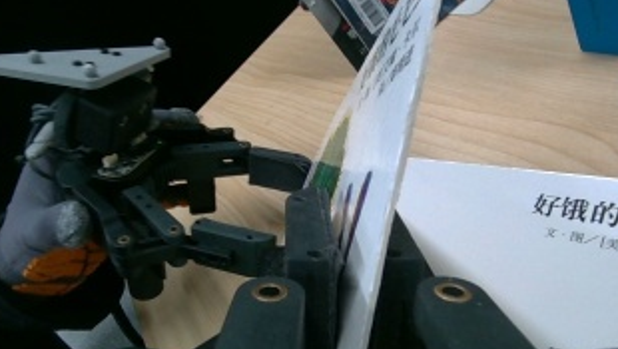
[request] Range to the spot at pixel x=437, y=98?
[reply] roughly 0.293m
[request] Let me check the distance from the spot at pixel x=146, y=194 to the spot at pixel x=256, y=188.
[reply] roughly 0.147m
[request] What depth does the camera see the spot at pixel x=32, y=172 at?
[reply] roughly 0.234m
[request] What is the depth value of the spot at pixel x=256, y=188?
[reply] roughly 0.353m
